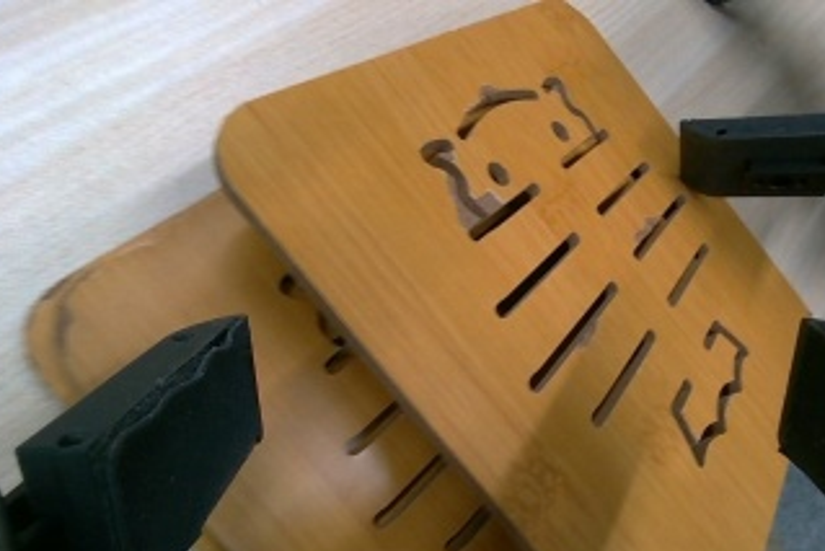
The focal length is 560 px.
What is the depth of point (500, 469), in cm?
10.0
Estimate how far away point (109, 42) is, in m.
0.12
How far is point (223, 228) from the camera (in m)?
0.12
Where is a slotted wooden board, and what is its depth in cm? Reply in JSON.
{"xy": [562, 301], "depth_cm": 12.5}
